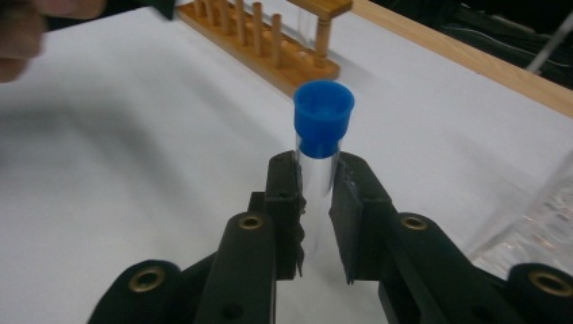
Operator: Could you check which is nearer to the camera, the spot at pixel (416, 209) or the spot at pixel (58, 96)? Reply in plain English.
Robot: Between the spot at pixel (416, 209) and the spot at pixel (58, 96), the one that comes first in depth is the spot at pixel (416, 209).
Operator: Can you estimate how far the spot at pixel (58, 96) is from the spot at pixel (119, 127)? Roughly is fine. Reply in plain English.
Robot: The Euclidean distance from the spot at pixel (119, 127) to the spot at pixel (58, 96) measures 9cm.
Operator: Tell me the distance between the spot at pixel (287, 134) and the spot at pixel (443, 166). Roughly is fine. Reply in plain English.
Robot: A straight line from the spot at pixel (287, 134) to the spot at pixel (443, 166) would be 14cm long.
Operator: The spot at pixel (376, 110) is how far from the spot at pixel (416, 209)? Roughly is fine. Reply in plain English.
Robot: The spot at pixel (416, 209) and the spot at pixel (376, 110) sit about 12cm from each other.
